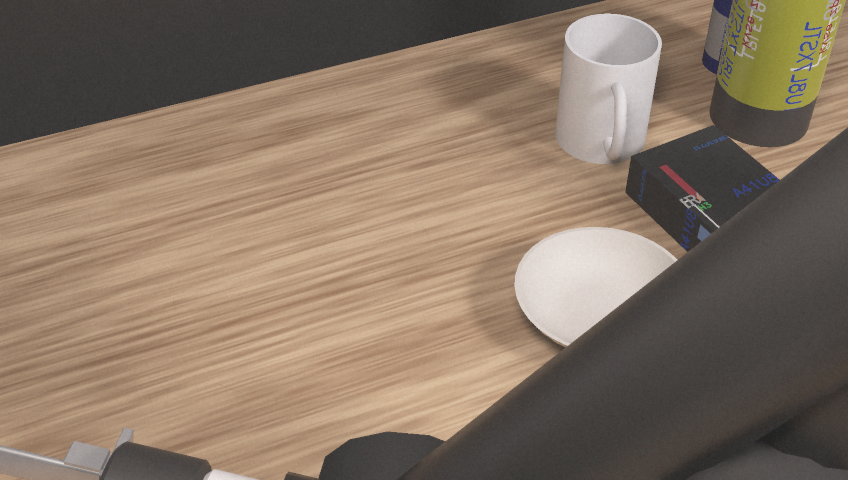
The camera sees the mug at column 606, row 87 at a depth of 935 mm.
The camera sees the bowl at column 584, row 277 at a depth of 882 mm.
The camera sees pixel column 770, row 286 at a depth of 427 mm.
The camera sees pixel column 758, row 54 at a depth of 951 mm.
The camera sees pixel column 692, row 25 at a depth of 1148 mm.
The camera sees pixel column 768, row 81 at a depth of 962 mm.
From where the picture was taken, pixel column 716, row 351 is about 444 mm away.
